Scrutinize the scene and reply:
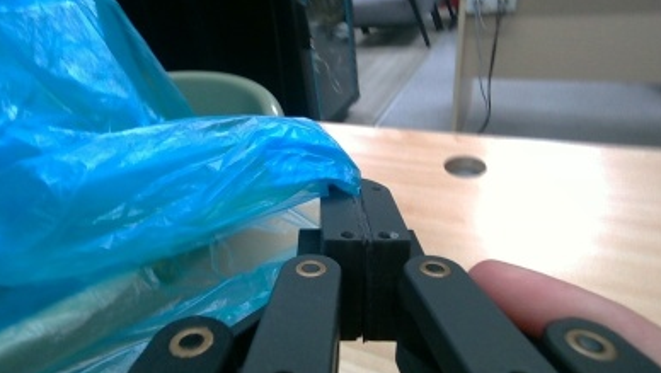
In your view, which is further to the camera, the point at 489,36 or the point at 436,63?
the point at 436,63

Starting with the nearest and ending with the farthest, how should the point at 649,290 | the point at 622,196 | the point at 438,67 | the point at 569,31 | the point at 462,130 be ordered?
the point at 649,290
the point at 622,196
the point at 569,31
the point at 462,130
the point at 438,67

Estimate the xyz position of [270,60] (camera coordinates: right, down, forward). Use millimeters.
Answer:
(-252, -524, 1530)

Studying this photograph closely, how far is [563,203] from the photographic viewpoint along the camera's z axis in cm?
38.8

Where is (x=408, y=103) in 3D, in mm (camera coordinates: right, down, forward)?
(475, -513, 2286)

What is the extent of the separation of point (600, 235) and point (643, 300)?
2.88 inches

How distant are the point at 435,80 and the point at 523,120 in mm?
763

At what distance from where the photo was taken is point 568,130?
183.2 centimetres

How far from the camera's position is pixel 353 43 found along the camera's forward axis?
6.861 ft

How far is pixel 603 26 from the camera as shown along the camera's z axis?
1.315m

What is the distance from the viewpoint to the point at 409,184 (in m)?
0.448

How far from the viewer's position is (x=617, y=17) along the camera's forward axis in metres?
1.290

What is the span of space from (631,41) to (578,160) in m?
1.243

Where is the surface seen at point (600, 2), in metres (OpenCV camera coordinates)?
(0.923, -0.630, 1.283)

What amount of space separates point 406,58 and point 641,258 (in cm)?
295.4

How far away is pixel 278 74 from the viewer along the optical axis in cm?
156.6

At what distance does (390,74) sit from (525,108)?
1020mm

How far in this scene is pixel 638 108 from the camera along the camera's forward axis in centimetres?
192.4

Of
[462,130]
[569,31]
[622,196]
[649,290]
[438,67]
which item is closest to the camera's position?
[649,290]

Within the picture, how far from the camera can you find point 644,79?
136.5cm

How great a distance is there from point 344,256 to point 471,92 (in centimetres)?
197.0

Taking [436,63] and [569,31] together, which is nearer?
[569,31]

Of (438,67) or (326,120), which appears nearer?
(326,120)
